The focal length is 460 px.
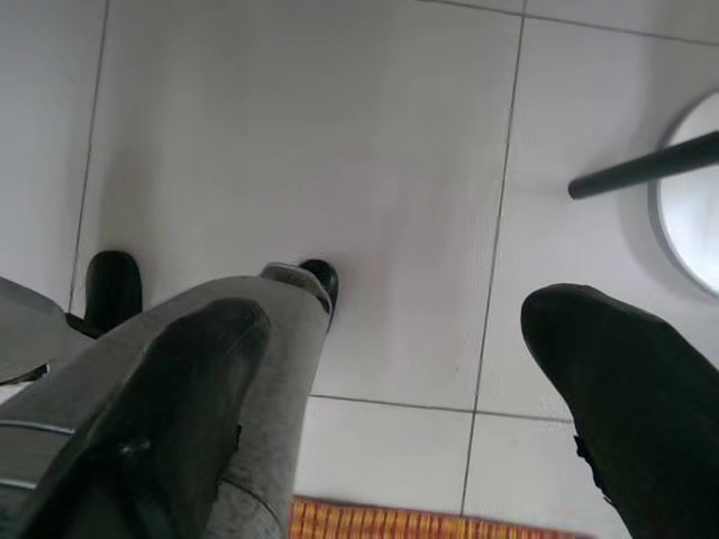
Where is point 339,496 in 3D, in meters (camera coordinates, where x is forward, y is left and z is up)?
(0.608, 0.027, -0.316)

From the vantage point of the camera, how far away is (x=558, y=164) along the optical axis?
2.048 ft

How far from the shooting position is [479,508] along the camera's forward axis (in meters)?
0.620

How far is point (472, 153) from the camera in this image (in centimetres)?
61.5

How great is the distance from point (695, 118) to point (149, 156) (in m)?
0.736

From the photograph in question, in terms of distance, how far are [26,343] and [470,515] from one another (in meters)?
0.569

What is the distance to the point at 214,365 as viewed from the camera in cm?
7.4

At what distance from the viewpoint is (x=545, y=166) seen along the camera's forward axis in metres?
0.623

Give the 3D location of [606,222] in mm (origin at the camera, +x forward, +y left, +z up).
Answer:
(624, -341, 56)

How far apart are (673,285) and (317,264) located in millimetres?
490

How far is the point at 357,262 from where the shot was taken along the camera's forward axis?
60.7cm

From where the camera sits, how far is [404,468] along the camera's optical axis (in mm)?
617

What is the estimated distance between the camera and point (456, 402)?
0.622 meters

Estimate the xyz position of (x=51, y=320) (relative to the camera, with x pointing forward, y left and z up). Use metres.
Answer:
(0.408, 0.281, -0.052)

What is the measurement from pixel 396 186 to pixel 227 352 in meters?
0.547

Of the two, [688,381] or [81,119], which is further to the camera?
[81,119]

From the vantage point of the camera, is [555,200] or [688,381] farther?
[555,200]

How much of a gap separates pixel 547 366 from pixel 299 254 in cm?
51.8

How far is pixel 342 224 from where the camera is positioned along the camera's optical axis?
60.4cm

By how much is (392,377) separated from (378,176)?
0.273 metres
